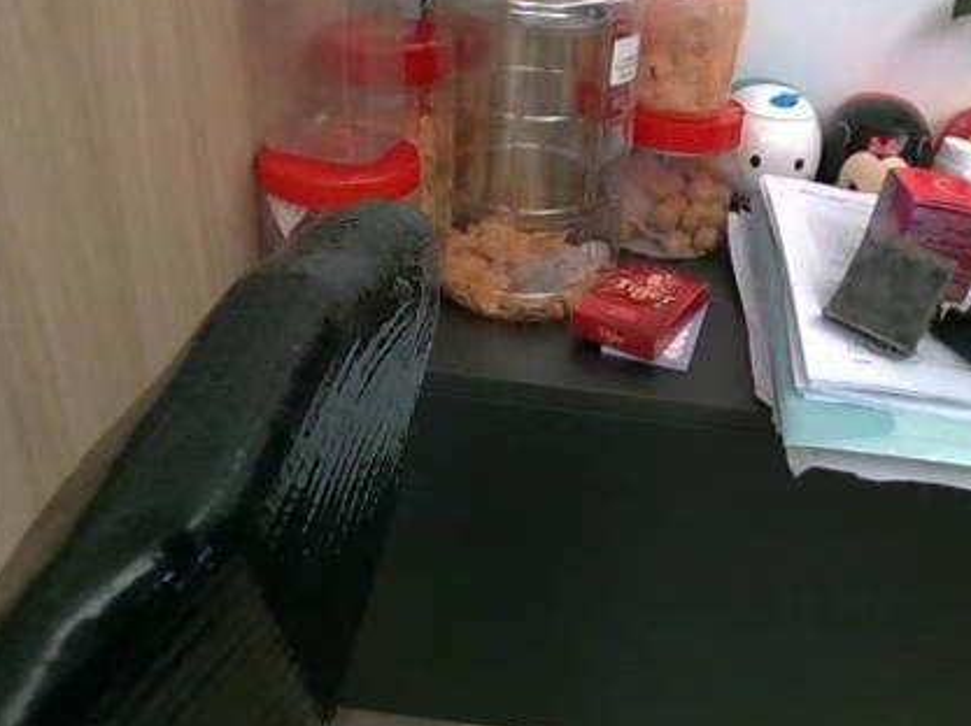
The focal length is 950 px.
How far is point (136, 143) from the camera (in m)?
0.443
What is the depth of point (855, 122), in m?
0.827
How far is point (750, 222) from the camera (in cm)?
75.0
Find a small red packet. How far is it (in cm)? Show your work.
Location: (641, 310)
Edge pixels: (593, 291), (683, 322)
Size in the image = √((683 - 593)² + (322 - 291)²) = 95 px
Physical size ≈ 6.4 cm
Distance = focal length · physical size / size in the image = 950 · 6.4 / 95 = 64.0 cm
